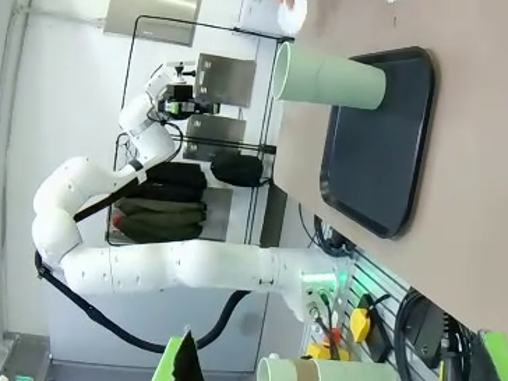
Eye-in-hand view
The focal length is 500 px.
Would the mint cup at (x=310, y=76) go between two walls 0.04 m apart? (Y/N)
N
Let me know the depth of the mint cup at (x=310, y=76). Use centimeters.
68.9 cm
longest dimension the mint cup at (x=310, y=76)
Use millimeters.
168 mm
